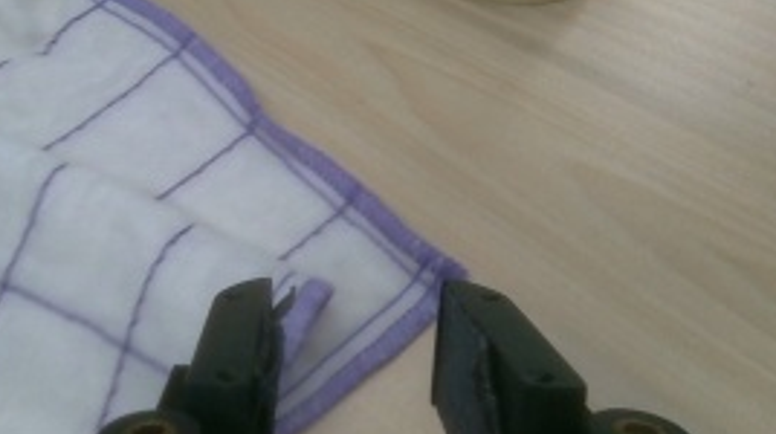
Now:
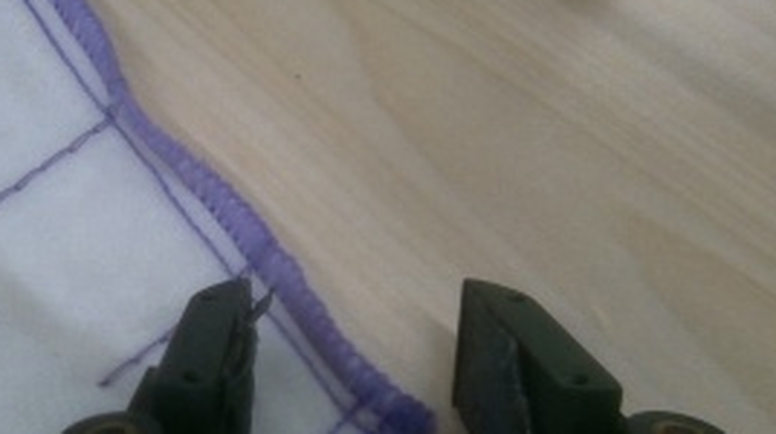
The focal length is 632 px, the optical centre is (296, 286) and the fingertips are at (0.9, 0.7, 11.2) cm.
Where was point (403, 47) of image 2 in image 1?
[425, 81]
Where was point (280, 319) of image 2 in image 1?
[368, 229]
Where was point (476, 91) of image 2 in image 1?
[472, 101]
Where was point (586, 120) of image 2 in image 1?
[542, 112]
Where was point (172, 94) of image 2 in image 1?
[285, 115]
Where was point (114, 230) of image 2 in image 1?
[261, 190]
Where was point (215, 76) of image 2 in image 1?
[312, 103]
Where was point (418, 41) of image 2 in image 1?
[434, 77]
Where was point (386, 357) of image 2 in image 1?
[437, 238]
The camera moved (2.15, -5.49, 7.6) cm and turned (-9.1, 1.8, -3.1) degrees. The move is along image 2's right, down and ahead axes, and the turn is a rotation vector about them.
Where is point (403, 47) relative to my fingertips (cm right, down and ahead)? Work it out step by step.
Same point in image 1: (425, 81)
Lens distortion: small
Corrected for the turn = (425, 81) rotated by (9.1, -1.8, 3.1) degrees = (427, -28)
Parallax in y = -28 - 47 = -75 px
Pixels from centre = -28 - 286 = -314 px
Depth = (focal length × move down - pixels from centre × move ahead) / parallax = (632 × (-5.49) - (-314) × 7.6) / (-75) = (-3469.68 - (-2386.4)) / (-75) = -1083.28 / (-75) = 14.4 cm
Right of the camera = (x - centre x) × depth / focal length = (403 - 296) × 14.4 / 632 = 2.4 cm
Down from the camera = (y - centre y) × depth / focal length = (47 - 286) × 14.4 / 632 = -5.4 cm
Offset = (right, down, depth) - fingertips = (2.4, -5.4, 14.4) - (0.9, 0.7, 11.2) = (1.5, -6.1, 3.2) cm
Is that point where the fingertips would close? no
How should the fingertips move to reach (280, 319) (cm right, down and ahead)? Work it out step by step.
Same point in image 1: (368, 229)
Lens distortion: small
Corrected for the turn = (368, 229) rotated by (9.1, -1.8, 3.1) degrees = (355, 129)
Parallax in y = 129 - 319 = -190 px
Pixels from centre = 129 - 286 = -157 px
Depth = (focal length × move down - pixels from centre × move ahead) / parallax = (632 × (-5.49) - (-157) × 7.6) / (-190) = (-3469.68 - (-1193.2)) / (-190) = -2276.48 / (-190) = 12.0 cm
Right of the camera = (x - centre x) × depth / focal length = (280 - 296) × 12.0 / 632 = -0.3 cm
Down from the camera = (y - centre y) × depth / focal length = (319 - 286) × 12.0 / 632 = 0.6 cm
Offset = (right, down, depth) - fingertips = (-0.3, 0.6, 12.0) - (0.9, 0.7, 11.2) = (-1.2, -0.1, 0.8) cm
Is that point where the fingertips would close? maybe
